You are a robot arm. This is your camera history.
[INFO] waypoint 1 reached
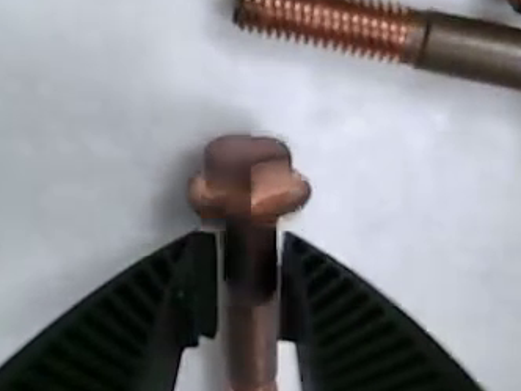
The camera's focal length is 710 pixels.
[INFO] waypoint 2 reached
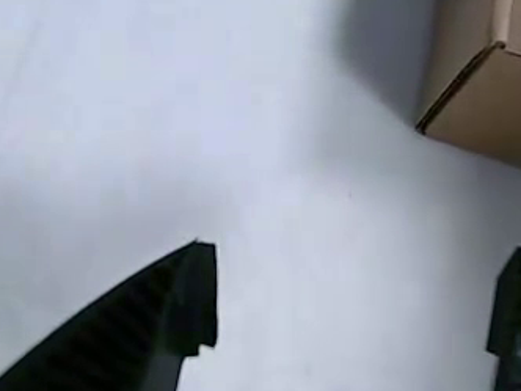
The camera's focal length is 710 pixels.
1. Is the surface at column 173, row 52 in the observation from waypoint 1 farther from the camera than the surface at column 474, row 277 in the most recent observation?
no
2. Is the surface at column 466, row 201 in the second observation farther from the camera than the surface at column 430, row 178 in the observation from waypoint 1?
yes
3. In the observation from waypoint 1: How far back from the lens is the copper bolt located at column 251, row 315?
127 mm
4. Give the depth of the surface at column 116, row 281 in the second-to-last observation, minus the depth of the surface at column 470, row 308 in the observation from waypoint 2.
-93 mm
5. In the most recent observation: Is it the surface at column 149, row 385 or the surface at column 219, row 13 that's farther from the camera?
the surface at column 219, row 13
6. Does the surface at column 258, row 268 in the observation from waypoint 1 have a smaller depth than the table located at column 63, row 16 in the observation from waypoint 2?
yes
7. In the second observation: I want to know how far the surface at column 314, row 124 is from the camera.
224 mm
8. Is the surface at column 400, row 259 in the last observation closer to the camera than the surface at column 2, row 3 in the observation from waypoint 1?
no
